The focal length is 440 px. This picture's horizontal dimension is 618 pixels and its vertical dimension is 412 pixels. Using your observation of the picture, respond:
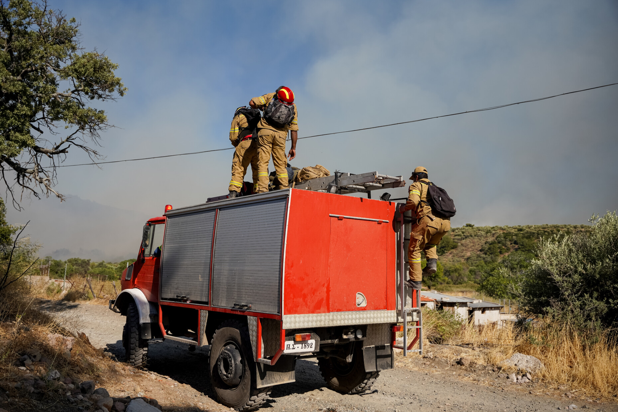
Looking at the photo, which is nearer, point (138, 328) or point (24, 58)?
point (138, 328)

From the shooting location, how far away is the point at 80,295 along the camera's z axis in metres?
21.3

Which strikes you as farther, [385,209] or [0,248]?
[0,248]

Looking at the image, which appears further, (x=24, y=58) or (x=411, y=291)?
(x=24, y=58)

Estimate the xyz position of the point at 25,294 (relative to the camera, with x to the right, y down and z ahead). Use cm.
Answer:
(-580, 182, 903)

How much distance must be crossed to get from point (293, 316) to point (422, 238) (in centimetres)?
241

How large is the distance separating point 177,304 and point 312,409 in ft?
8.98

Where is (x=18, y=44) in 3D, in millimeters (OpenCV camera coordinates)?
(-7725, -4312, 11742)

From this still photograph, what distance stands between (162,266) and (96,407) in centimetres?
337

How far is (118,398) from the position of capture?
5.18 meters

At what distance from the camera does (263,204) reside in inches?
233

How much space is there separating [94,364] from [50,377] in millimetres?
1617

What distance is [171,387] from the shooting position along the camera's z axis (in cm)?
695

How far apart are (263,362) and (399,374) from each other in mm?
4186

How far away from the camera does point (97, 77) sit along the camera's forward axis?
13.3 meters

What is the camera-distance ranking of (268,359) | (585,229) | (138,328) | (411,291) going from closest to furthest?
1. (268,359)
2. (411,291)
3. (138,328)
4. (585,229)

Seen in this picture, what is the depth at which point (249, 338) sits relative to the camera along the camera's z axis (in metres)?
5.85

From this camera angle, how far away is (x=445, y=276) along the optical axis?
1833 inches

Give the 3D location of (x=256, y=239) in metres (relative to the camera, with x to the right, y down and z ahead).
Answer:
(-0.70, 0.45, 5.91)

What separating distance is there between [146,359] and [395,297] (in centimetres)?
491

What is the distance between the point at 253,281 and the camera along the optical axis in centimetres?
581

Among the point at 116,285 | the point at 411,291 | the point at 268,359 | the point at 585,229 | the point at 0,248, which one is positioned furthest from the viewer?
the point at 116,285

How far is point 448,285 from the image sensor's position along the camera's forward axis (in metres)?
44.9
